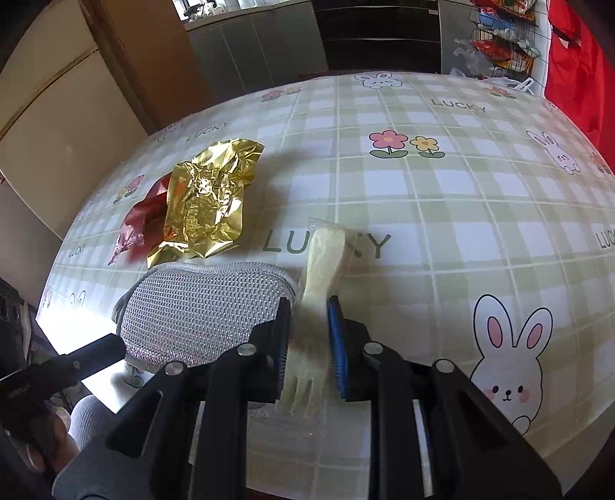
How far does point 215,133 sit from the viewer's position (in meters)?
0.34

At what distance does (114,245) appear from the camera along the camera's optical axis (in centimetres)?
24.8

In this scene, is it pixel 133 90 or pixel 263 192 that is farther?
pixel 133 90

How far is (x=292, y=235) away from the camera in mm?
183

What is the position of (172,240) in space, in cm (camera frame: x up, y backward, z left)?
(0.5, -19.3, 12.5)

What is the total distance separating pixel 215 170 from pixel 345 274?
16.7 cm

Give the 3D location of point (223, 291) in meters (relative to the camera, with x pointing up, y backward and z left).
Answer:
(-0.031, -0.151, 0.057)

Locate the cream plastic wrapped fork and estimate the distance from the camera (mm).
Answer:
(316,277), 136 mm

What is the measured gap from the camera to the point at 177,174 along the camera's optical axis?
235 millimetres

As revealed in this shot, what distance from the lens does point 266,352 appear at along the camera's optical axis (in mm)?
81

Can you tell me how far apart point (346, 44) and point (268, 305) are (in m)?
2.02

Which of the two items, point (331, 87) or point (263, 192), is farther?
point (331, 87)

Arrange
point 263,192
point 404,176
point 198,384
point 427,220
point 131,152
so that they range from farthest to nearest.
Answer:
1. point 131,152
2. point 263,192
3. point 404,176
4. point 427,220
5. point 198,384

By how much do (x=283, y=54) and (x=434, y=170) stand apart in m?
1.97

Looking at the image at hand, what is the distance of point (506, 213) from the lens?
0.15 meters

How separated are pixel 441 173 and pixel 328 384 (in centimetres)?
19.5

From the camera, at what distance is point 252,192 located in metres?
0.22

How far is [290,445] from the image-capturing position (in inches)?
3.98
